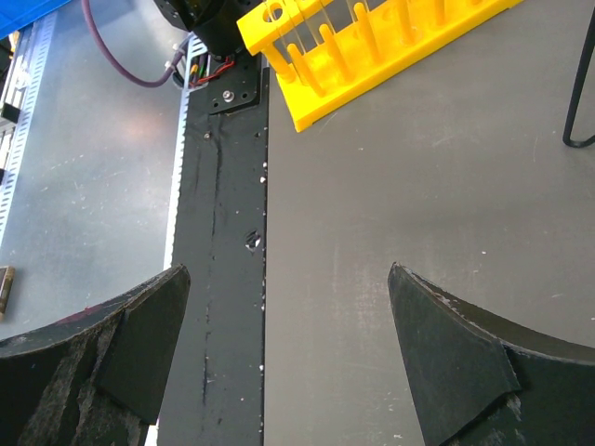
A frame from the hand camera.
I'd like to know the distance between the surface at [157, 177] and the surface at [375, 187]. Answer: 273 millimeters
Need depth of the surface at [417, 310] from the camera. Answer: 115 millimeters
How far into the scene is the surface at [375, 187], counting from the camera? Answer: 331 millimeters
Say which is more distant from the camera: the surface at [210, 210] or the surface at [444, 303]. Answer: The surface at [210, 210]
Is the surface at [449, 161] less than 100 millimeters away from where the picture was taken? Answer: No
